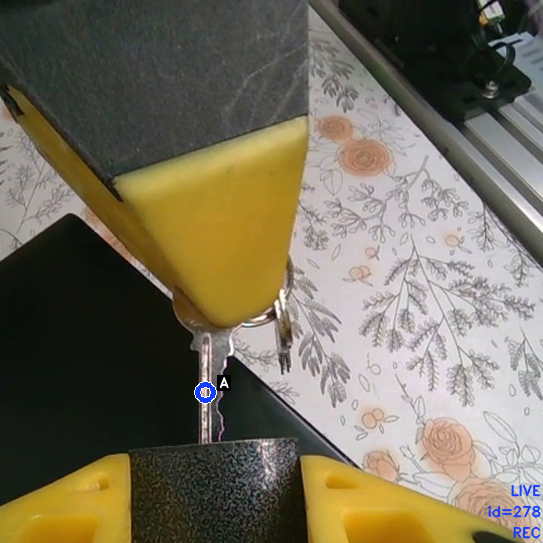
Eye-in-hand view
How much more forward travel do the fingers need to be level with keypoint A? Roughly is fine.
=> 0.01 metres
